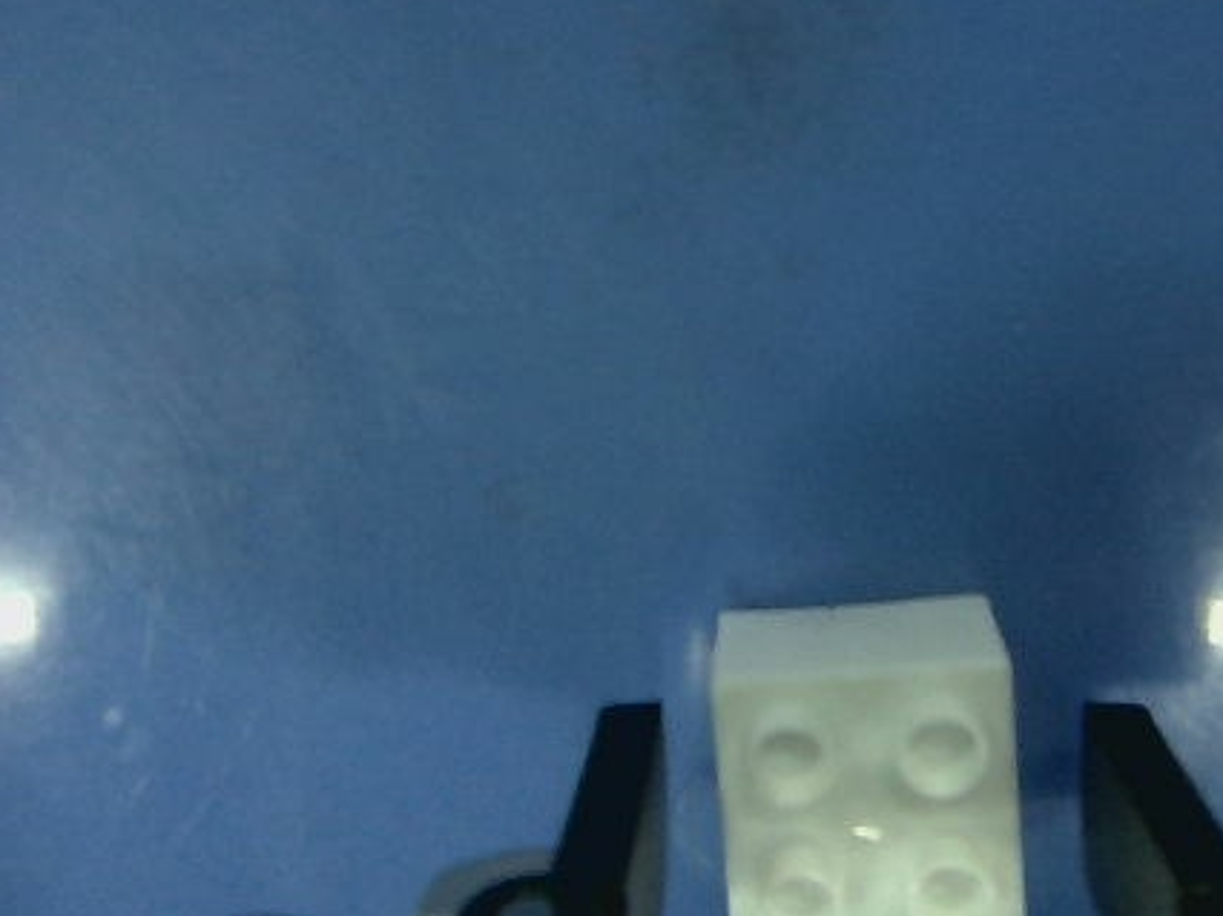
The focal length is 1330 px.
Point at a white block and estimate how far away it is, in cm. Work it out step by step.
Position in the image: (862, 716)
Edge pixels: (723, 783), (1015, 766)
Size in pixels = √((1015 − 723)² + (783 − 766)²) = 292 px
Physical size ≈ 3.1 cm
Distance = focal length × physical size ÷ size in pixels = 1330 × 3.1 ÷ 292 = 14.1 cm
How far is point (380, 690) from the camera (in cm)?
16.3
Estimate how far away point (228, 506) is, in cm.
16.0
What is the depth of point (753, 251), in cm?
15.4
